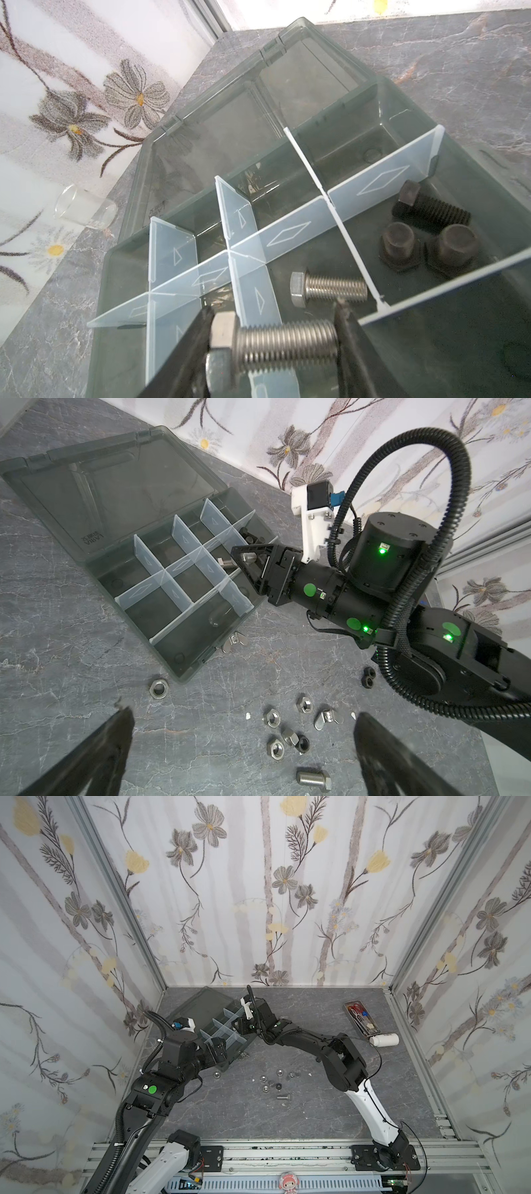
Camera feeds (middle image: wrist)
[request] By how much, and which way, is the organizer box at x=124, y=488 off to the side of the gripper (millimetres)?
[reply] left 208
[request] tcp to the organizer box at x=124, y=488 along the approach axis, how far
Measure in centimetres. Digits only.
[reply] 37.7
